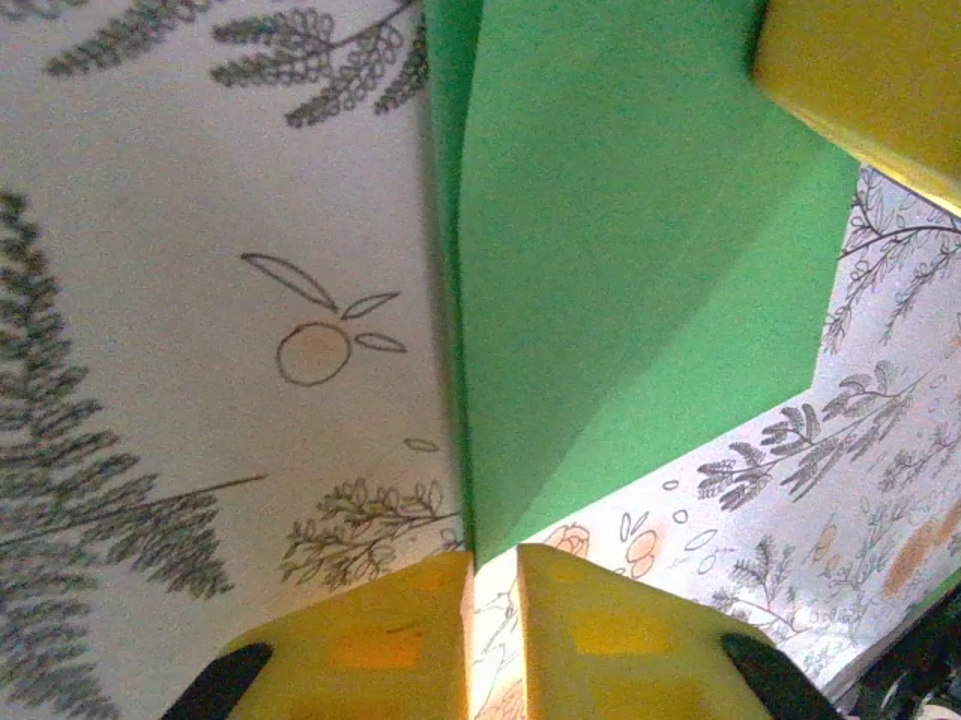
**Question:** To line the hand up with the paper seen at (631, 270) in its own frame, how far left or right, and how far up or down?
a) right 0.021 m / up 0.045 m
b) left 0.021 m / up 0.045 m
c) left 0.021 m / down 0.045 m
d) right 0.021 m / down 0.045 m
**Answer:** a

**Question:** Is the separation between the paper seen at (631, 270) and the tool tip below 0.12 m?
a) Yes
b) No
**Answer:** a

